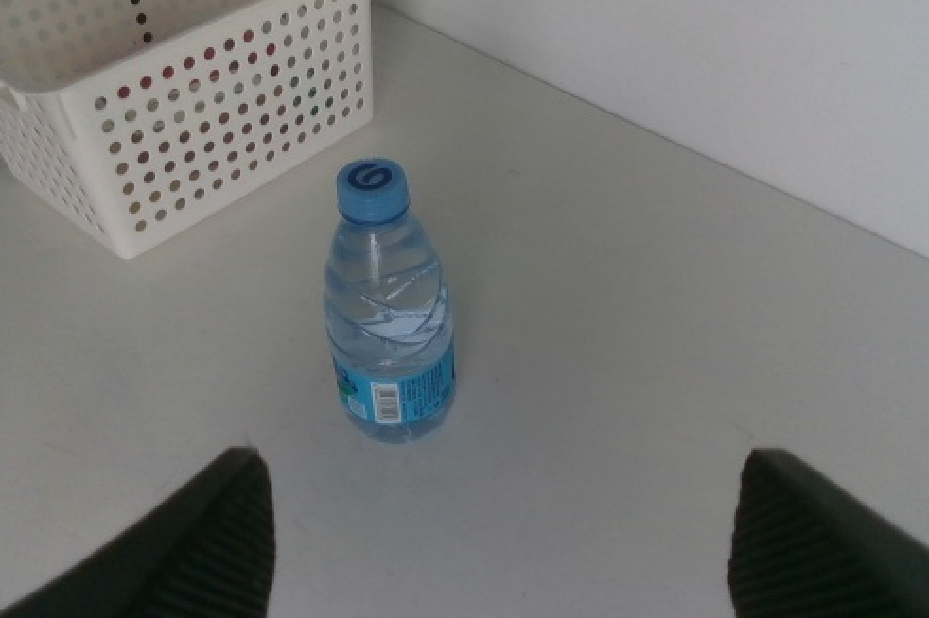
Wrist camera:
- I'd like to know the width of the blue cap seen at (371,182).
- Looks like 1.2 in.
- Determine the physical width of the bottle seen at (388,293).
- About 2.4 in across.
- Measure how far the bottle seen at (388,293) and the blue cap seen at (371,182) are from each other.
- Best guess: 2.1 in.
